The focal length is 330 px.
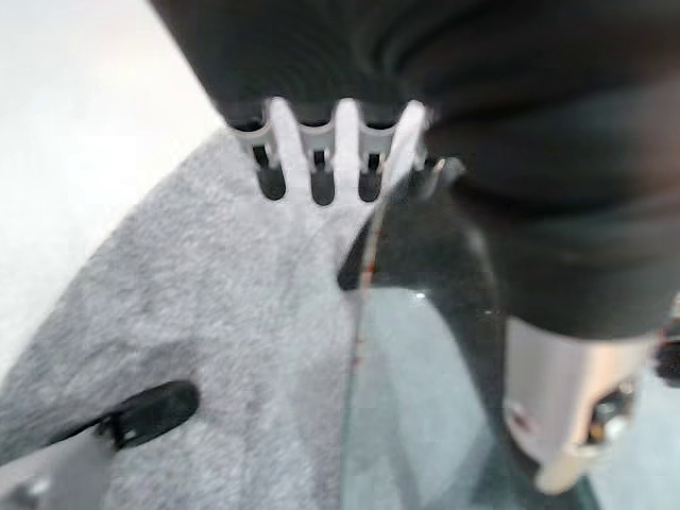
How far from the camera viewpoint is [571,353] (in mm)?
47

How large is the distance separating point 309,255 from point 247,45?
24.81 inches

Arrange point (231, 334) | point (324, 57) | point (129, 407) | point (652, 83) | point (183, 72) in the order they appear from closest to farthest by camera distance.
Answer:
point (652, 83) < point (324, 57) < point (129, 407) < point (231, 334) < point (183, 72)

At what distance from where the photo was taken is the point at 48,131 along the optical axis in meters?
0.569

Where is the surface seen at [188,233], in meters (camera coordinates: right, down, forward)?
(-0.287, -0.081, 0.608)

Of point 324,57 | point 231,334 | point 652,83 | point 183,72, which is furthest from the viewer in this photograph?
point 183,72

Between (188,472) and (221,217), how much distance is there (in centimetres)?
43.3

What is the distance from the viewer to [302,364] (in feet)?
2.016

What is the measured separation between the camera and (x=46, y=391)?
1.508 ft

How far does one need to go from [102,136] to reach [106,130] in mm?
17

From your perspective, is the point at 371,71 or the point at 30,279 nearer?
the point at 371,71

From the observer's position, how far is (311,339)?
63.8 centimetres

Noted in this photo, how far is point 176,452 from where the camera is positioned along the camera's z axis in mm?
499

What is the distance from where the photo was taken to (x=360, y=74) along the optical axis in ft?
0.249

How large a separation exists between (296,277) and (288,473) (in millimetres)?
343

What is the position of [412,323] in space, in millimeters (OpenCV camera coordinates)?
(61, 42, 298)

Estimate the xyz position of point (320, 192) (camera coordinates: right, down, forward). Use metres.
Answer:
(-0.013, -0.044, 0.170)

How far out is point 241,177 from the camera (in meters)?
0.686

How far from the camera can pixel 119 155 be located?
0.603 metres

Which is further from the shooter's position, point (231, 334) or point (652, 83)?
point (231, 334)

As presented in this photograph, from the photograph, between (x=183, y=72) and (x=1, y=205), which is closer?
(x=1, y=205)

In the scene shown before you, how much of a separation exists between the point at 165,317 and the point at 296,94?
1.826 ft

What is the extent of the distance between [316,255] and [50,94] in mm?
560
